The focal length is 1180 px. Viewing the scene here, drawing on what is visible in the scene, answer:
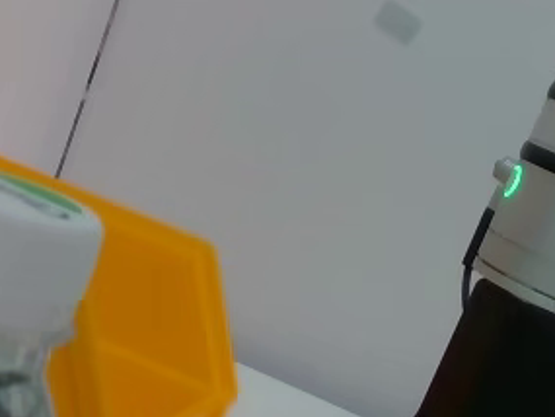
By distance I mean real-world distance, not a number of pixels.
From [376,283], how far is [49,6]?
0.28 m

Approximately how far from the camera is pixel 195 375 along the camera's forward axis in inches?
20.46

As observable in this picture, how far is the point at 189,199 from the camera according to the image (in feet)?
2.80

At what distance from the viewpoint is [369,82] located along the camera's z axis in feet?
2.68

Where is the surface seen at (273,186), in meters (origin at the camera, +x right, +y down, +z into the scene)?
(-0.003, -0.016, 0.839)

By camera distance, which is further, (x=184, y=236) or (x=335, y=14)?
(x=335, y=14)

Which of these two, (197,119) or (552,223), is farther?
(197,119)

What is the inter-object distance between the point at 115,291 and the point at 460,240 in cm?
35.0

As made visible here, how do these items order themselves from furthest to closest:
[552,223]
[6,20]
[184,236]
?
[6,20] > [184,236] > [552,223]

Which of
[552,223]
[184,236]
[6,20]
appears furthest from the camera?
[6,20]

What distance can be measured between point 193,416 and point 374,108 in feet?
1.26

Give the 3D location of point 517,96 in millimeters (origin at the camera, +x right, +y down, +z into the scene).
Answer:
(162, -76, 796)

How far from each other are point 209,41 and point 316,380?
0.25 m

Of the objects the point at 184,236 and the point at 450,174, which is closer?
the point at 184,236

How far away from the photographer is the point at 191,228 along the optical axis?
33.68 inches

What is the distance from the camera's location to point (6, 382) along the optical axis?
17.9 cm

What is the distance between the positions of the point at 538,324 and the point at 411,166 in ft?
1.38

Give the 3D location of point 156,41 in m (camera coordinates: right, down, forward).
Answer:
(-0.085, -0.118, 0.850)

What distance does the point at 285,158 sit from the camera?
2.741 ft

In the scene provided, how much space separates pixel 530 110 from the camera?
795mm

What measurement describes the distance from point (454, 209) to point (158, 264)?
34.0 cm

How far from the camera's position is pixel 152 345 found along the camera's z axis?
1.714ft

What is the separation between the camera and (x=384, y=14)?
81.2cm
